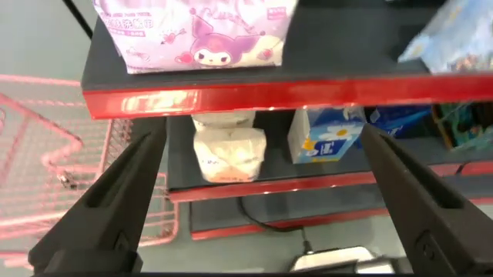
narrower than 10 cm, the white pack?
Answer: No.
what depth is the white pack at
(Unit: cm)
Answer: Approx. 58.3 cm.
